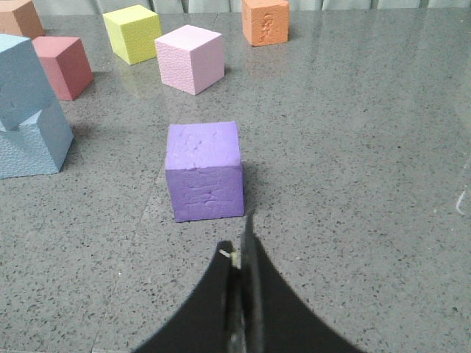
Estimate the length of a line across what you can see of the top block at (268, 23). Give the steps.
Actual size ≈ 7.3 cm
Edge pixels: (243, 23), (288, 23)
Size in the image = 288 - 243 = 45 px
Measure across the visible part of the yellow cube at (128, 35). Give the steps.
Actual size ≈ 8.2 cm
Edge pixels: (110, 41), (161, 27)
Size in the image = √((161 - 110)² + (41 - 27)²) = 53 px
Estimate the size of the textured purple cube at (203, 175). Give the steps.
Actual size ≈ 8.0 cm
Edge pixels: (201, 123), (206, 218)
Size in the image = √((206 - 201)² + (218 - 123)²) = 95 px
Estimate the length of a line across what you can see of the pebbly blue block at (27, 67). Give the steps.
Actual size ≈ 7.0 cm
Edge pixels: (27, 38), (27, 118)
Size in the image = 118 - 38 = 80 px
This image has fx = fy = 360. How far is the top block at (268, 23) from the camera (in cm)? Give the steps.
Depth = focal length × actual size / size in the image = 360 × 7.3 / 45 = 58.4 cm
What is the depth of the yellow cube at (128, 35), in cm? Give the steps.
Depth = focal length × actual size / size in the image = 360 × 8.2 / 53 = 55.7 cm
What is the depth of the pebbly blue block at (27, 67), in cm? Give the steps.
Depth = focal length × actual size / size in the image = 360 × 7.0 / 80 = 31.5 cm
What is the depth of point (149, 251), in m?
0.286
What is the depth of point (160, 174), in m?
0.353
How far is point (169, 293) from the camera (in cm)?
25.8
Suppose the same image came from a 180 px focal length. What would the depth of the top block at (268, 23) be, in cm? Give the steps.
Depth = focal length × actual size / size in the image = 180 × 7.3 / 45 = 29.2 cm
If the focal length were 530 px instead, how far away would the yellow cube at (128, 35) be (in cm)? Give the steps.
Depth = focal length × actual size / size in the image = 530 × 8.2 / 53 = 82.0 cm
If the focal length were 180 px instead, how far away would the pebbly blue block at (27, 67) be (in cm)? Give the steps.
Depth = focal length × actual size / size in the image = 180 × 7.0 / 80 = 15.8 cm
